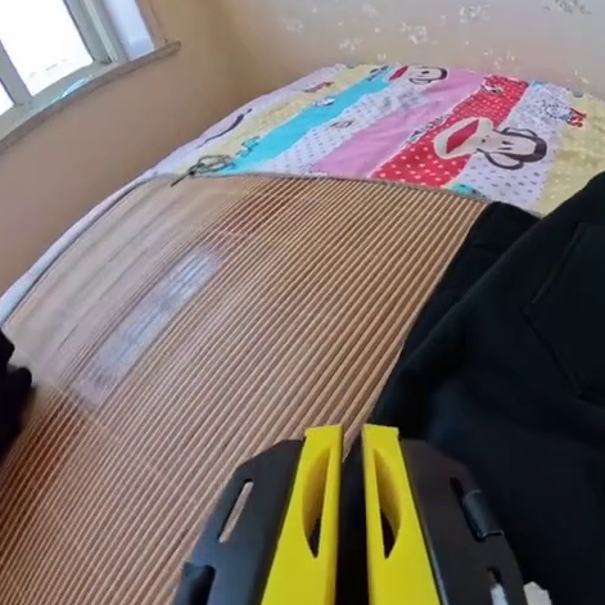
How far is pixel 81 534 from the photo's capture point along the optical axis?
0.689 feet

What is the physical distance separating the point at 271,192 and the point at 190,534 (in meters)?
0.442

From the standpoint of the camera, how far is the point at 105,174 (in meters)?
1.183

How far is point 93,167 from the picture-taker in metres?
1.145

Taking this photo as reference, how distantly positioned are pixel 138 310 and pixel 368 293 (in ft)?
0.821

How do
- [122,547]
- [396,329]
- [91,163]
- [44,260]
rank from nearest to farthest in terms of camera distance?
[122,547], [396,329], [44,260], [91,163]

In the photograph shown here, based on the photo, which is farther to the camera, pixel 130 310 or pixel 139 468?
pixel 130 310

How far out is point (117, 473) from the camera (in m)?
0.243

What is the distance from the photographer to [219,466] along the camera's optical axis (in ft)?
0.727

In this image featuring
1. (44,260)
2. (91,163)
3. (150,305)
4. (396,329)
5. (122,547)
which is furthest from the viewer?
(91,163)

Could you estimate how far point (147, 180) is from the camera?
0.748 metres

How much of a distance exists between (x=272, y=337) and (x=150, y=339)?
5.25 inches

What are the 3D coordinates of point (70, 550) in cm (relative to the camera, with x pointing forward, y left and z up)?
(20.2, 19.1, -16.8)

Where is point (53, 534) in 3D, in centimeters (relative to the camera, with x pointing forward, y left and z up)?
(21.6, 21.6, -16.5)

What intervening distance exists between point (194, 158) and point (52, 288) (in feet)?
1.278

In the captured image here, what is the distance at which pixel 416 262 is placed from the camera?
33.0 cm

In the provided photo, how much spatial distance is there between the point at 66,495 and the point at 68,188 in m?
1.179

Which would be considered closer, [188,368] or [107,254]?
[188,368]

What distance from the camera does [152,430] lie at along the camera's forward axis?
0.863 feet

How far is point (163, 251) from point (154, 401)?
248mm

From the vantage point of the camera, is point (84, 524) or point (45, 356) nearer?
point (84, 524)

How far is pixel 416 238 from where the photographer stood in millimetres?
359

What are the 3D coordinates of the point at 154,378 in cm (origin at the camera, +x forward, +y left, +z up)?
(30.5, 13.2, -5.9)
